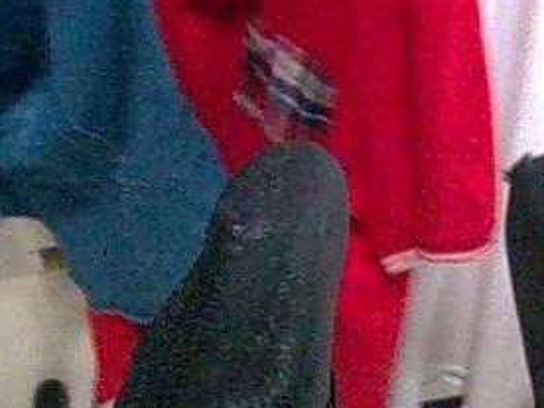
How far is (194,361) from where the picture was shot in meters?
0.066

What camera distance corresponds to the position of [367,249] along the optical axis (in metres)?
0.496

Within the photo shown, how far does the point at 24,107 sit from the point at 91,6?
0.078m

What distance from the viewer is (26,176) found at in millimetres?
494

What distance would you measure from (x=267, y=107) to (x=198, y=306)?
0.442 meters

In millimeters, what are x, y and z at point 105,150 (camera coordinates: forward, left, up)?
(473, 95, 32)

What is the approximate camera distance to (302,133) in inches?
19.33

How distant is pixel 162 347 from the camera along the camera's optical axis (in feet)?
0.231

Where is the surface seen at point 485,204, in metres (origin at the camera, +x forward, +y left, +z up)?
(0.433, -0.118, 0.000)

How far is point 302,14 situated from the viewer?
1.432 feet

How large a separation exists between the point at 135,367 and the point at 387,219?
40.0cm

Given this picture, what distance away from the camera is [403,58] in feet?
1.320

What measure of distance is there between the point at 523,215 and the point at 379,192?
368mm

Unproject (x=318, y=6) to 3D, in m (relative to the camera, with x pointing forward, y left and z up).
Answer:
(0.423, -0.025, 0.106)

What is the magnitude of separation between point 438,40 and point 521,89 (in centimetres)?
25.5

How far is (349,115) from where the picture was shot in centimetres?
44.5

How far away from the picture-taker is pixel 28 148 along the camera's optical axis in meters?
0.464

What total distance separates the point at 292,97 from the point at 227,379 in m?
0.427
